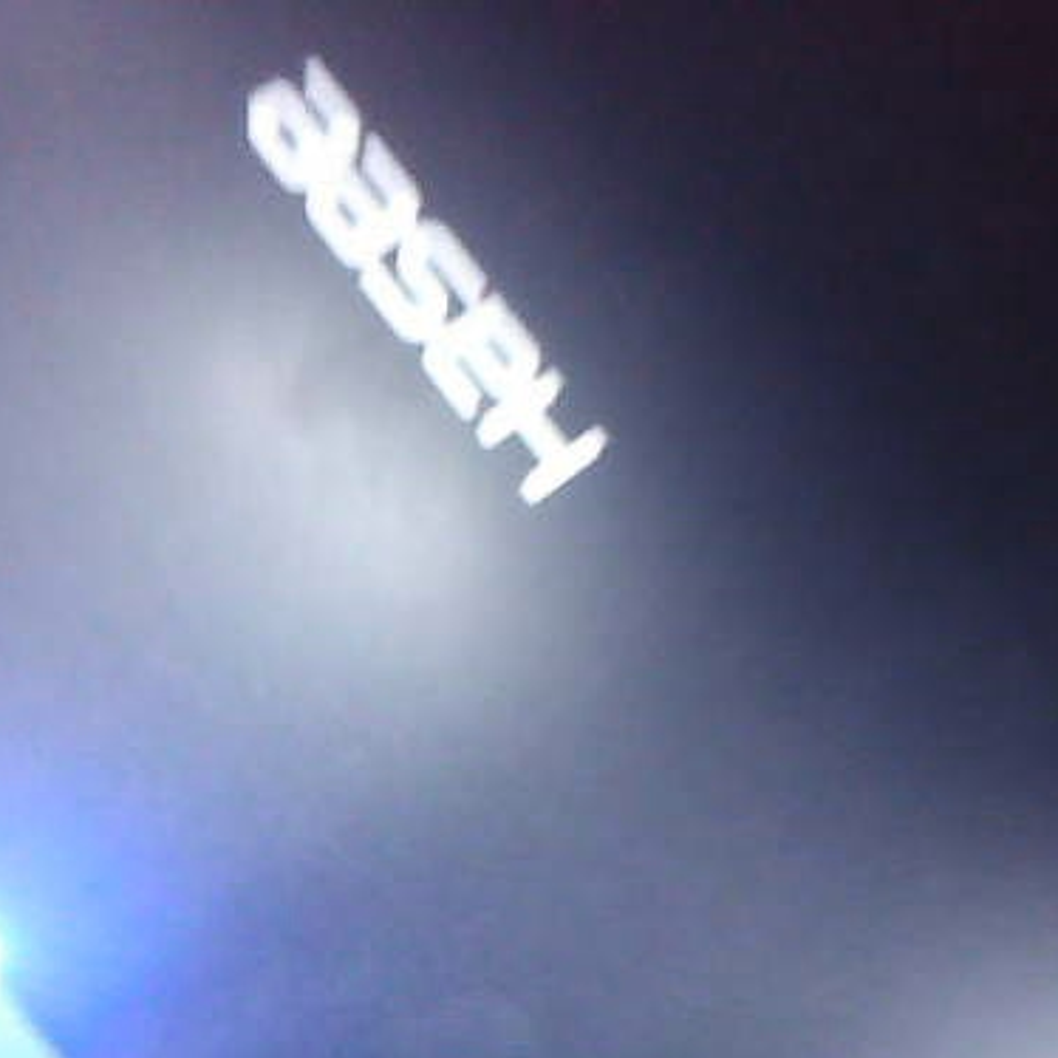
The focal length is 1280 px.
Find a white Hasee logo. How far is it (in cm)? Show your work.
Position in the image: (425, 284)
Opposite edges: (270, 83), (575, 480)
Span in pixels = sqrt((575 - 270)^2 + (480 - 83)^2) = 501 px
Physical span ≈ 7.9 cm
Distance from the camera = focal length * physical span / span in pixels = 1280 * 7.9 / 501 = 20.2 cm
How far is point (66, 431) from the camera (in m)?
0.216
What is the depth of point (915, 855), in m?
0.202
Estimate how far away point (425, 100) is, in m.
0.200
